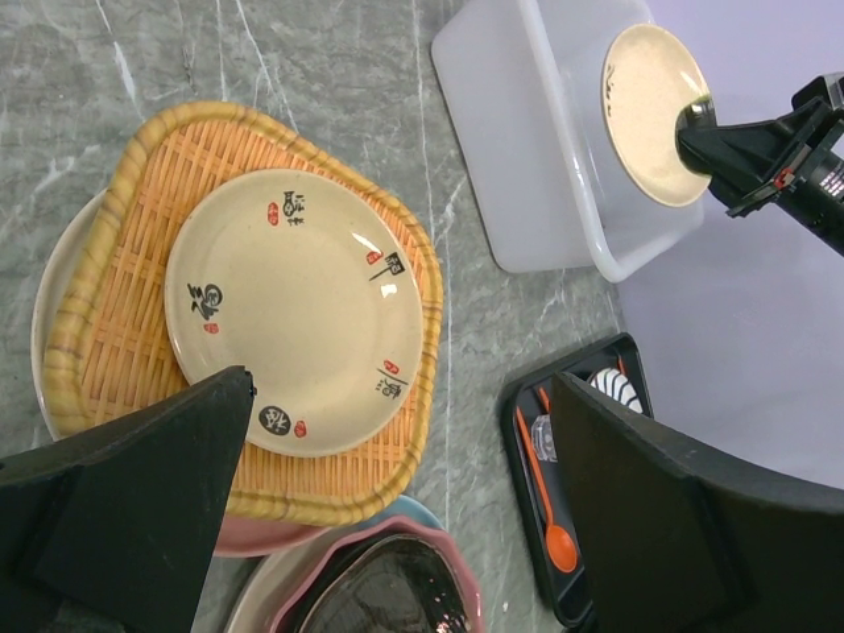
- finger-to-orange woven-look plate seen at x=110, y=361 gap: 13.3 cm
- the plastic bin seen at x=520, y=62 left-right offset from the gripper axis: Right 8.5 cm
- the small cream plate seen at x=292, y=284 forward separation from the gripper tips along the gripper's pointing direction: 10.9 cm
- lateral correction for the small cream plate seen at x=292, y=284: Left
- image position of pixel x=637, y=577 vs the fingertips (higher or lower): Lower
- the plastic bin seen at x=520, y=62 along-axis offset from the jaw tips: 36.2 cm
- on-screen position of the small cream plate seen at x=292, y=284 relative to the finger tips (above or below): Above
